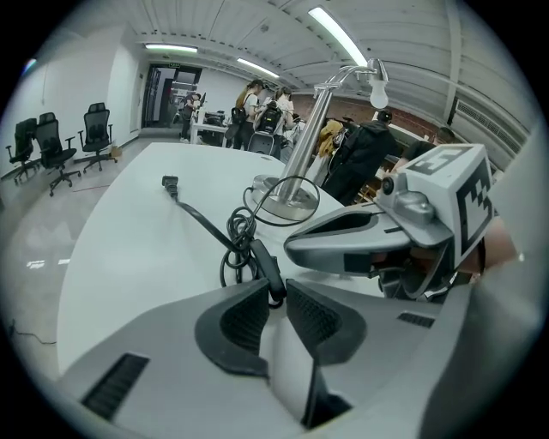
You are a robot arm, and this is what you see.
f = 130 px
The distance from the camera to the oblong inline switch at (262, 261) is 11.3cm.
The distance separating the oblong inline switch at (262, 261) and the point at (286, 170) is roughly 18.2cm.
Seen from the camera, the point at (267, 177) lies at a depth of 27.3cm.
In this image, the depth of the point at (286, 170) is roughly 23.5cm.
In the depth comparison of the point at (282, 305) and the point at (371, 284), the closer one is the point at (282, 305).
Seen from the camera, the point at (219, 255) lies at a depth of 13.2cm.
Of the two, the point at (202, 134) and the point at (317, 129), the farther is the point at (202, 134).
